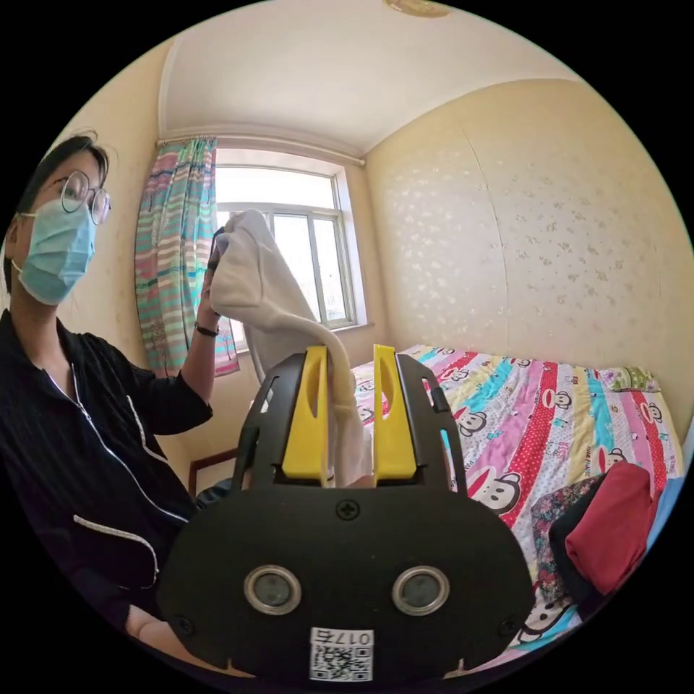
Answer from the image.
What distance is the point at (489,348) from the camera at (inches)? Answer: 55.3 inches
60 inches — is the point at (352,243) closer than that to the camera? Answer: No
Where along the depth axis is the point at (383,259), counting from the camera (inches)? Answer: 84.7 inches
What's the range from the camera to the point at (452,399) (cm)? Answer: 92.5 centimeters
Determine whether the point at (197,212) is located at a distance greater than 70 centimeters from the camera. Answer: Yes
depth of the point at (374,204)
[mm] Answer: 2015 millimeters
